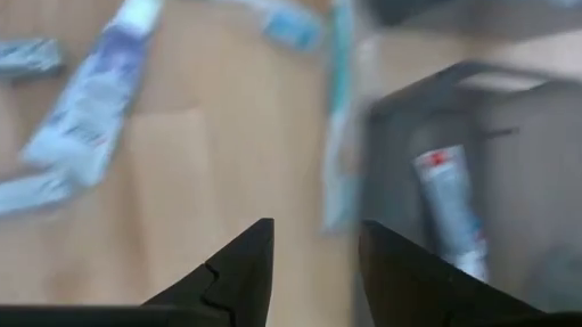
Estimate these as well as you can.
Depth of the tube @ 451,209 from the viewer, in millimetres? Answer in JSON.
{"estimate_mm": 263}

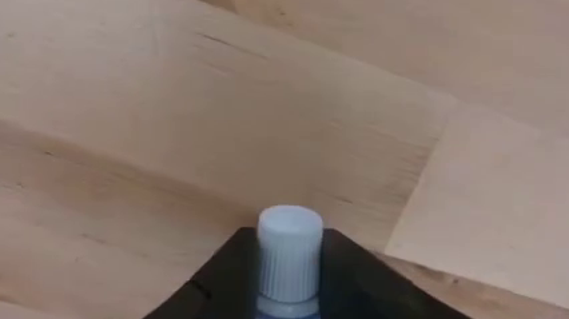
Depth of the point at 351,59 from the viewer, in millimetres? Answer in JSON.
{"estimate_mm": 106}

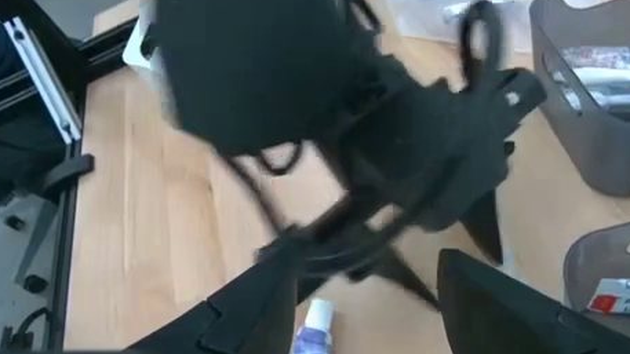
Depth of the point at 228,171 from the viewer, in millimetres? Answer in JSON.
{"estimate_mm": 425}

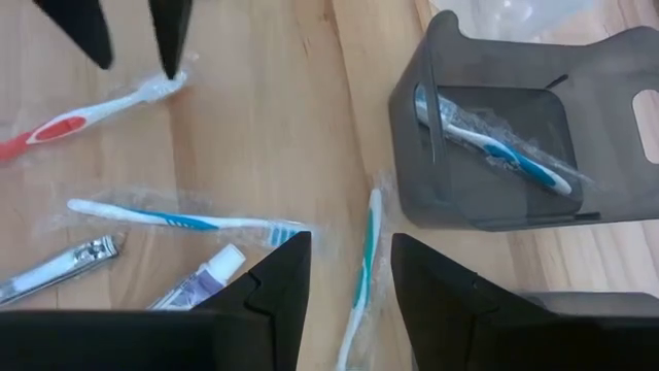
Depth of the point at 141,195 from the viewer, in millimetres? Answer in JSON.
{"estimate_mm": 225}

